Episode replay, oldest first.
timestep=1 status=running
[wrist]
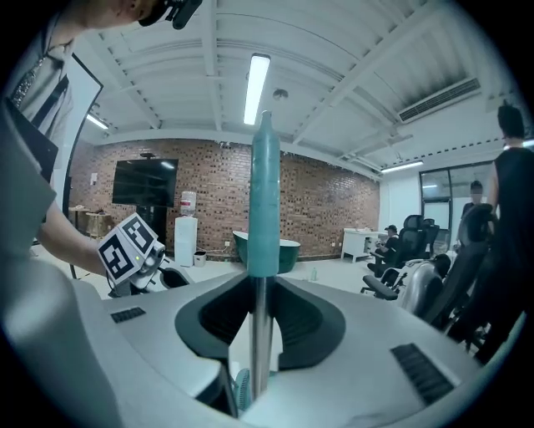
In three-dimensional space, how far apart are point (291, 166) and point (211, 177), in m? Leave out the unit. 1.69
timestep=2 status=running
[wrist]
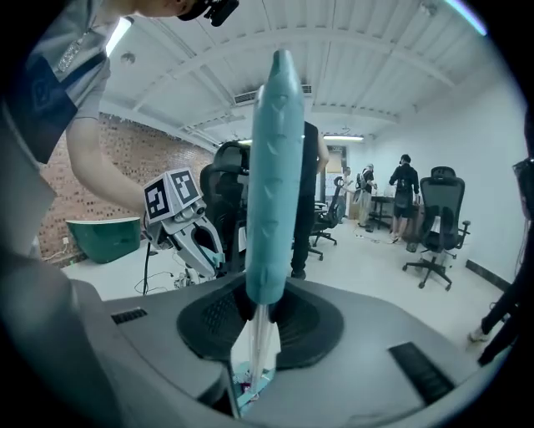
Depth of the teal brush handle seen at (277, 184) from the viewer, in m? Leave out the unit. 0.06
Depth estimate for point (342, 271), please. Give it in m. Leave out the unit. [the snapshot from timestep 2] 1.22
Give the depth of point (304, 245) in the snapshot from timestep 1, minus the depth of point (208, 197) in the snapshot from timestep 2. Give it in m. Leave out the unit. 2.18
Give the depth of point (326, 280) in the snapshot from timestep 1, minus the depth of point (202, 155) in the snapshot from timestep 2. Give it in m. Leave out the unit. -1.91
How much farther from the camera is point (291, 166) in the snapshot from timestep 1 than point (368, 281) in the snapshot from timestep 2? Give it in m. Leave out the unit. 1.69
